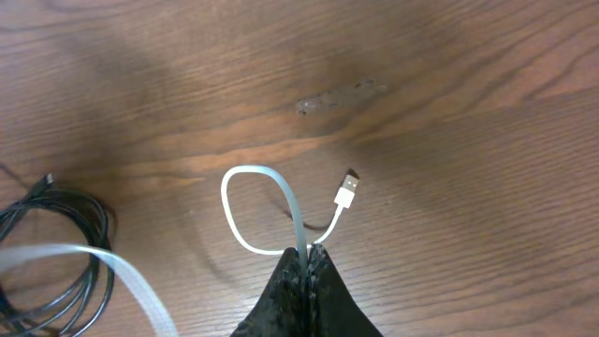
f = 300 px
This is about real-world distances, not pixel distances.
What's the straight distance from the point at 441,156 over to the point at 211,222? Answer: around 20.8 centimeters
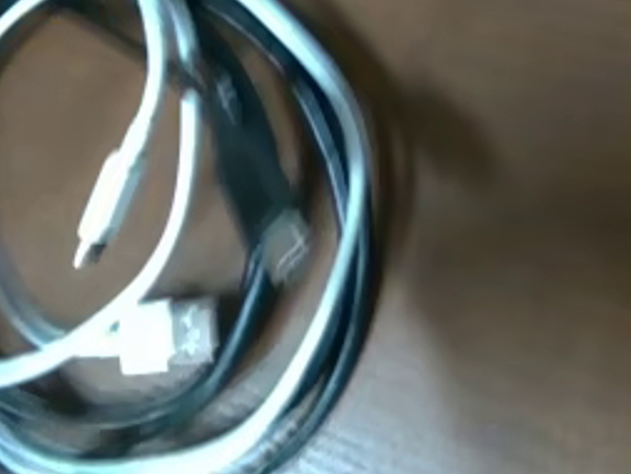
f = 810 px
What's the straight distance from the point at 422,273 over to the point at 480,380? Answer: around 2.6 centimeters
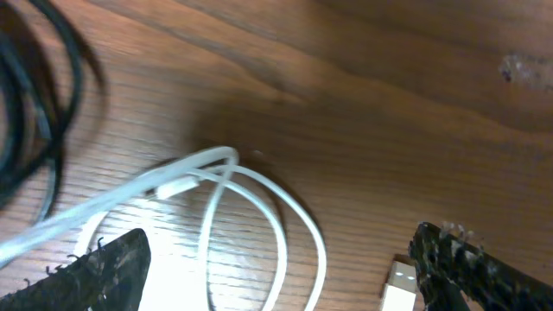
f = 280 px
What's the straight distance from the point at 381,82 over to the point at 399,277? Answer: around 10.3 centimeters
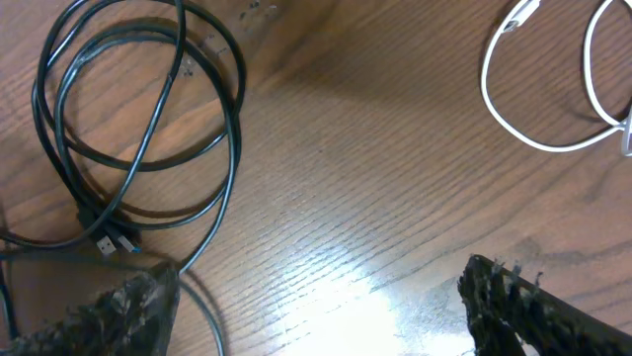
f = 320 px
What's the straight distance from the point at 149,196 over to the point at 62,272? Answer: around 9.7 centimeters
